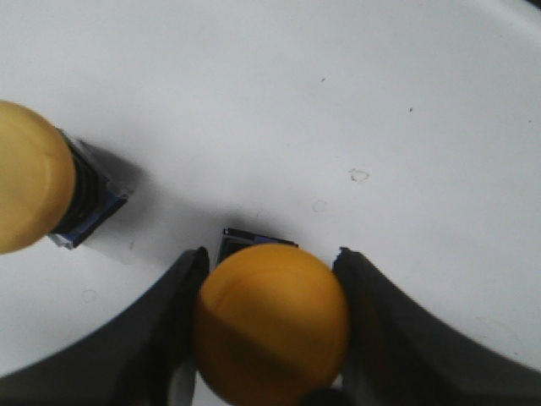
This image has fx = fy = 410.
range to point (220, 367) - 4.0 inches.
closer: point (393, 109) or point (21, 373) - Point (21, 373).
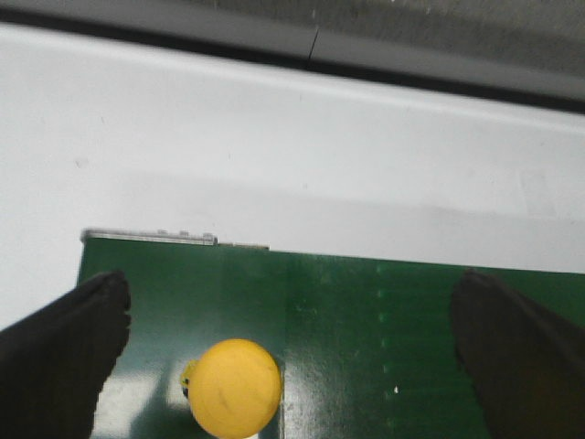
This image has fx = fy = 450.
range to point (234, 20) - 14.9 inches.
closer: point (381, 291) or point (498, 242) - Point (381, 291).
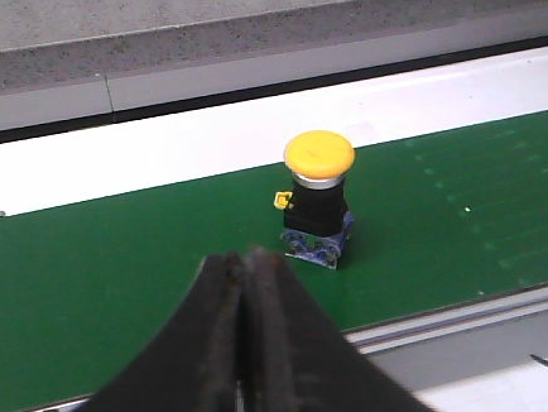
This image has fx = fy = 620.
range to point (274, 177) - 16.9 inches.
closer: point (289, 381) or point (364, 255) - Point (289, 381).
